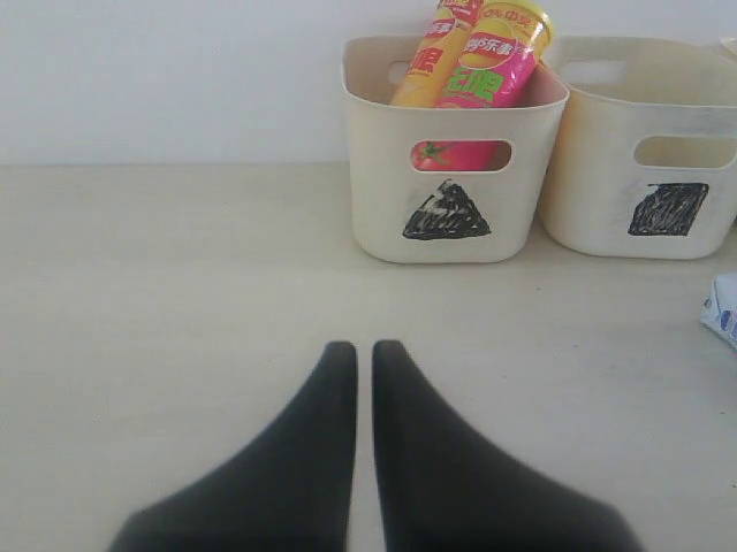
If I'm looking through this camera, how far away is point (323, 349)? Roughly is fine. Somewhere near 40 cm.
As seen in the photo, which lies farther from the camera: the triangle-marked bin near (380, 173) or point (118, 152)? Point (118, 152), I'd say.
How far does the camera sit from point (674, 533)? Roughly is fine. Approximately 29 cm.
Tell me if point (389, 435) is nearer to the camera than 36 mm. no
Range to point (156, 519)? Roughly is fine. I'd estimate 5 cm.
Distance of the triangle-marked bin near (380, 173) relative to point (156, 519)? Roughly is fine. Roughly 40 cm in a straight line.
